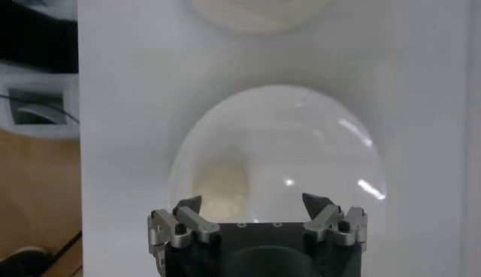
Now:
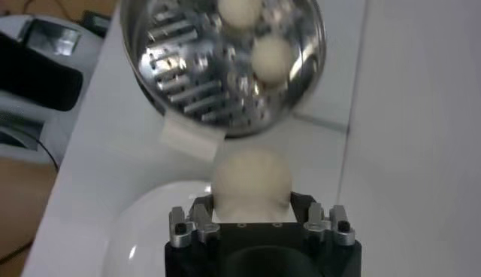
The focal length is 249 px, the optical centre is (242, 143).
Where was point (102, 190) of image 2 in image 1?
[142, 130]
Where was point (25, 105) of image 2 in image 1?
[37, 76]
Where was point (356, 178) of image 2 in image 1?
out of view
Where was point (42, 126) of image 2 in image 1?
[63, 96]
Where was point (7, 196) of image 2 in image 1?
[61, 178]
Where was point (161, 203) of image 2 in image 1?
[225, 130]
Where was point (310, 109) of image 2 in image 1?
out of view
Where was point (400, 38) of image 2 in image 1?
out of view
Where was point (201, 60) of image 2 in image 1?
out of view
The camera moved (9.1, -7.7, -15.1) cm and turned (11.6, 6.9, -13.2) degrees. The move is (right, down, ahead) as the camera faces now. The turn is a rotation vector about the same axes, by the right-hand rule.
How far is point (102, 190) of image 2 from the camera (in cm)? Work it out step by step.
Same point in image 1: (142, 130)
Lens distortion: small
Corrected for the turn = (142, 130) rotated by (-11.6, -6.9, 13.2) degrees = (105, 153)
Shift in y = 153 − 190 = -37 px
Pixels from centre = 153 − 143 = 10 px
Depth = (focal length × move down − pixels from centre × move ahead) ÷ shift = (249 × (-7.7) − 10 × (-15.1)) ÷ (-37) = (-1917.3 − (-151)) ÷ (-37) = -1766.3 ÷ (-37) = 47.7 cm
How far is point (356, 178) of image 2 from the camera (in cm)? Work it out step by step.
Same point in image 1: out of view, so can't triangulate
Estimated depth ≈ 54.5 cm
